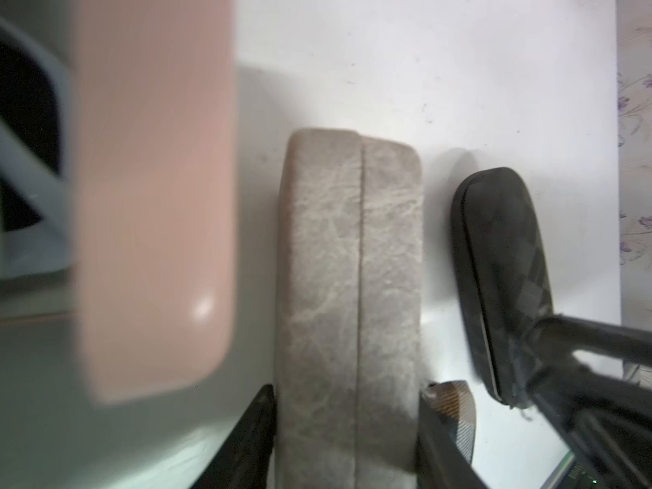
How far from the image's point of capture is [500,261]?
16.0 centimetres

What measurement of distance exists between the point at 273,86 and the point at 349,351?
0.345ft

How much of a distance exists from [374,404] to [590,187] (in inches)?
16.83

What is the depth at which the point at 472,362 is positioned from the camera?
19.8 centimetres

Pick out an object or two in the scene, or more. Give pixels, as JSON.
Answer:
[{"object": "pink case", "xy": [155, 212]}]

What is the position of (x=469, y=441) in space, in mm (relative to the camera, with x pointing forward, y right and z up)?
(144, 78, -99)

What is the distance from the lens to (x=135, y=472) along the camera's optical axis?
9.9 cm

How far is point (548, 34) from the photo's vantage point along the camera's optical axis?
26.2cm

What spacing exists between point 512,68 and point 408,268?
253 mm

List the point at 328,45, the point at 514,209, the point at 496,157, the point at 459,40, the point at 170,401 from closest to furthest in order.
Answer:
1. the point at 170,401
2. the point at 328,45
3. the point at 514,209
4. the point at 459,40
5. the point at 496,157

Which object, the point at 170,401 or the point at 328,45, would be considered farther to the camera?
the point at 328,45

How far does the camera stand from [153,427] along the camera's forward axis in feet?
0.33

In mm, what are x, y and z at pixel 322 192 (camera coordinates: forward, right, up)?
(68, -1, 12)

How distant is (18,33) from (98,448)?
113 mm

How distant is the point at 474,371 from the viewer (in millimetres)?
200

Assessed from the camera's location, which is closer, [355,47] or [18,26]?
[18,26]

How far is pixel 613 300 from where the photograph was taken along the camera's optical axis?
38.6cm

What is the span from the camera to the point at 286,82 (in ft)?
0.40
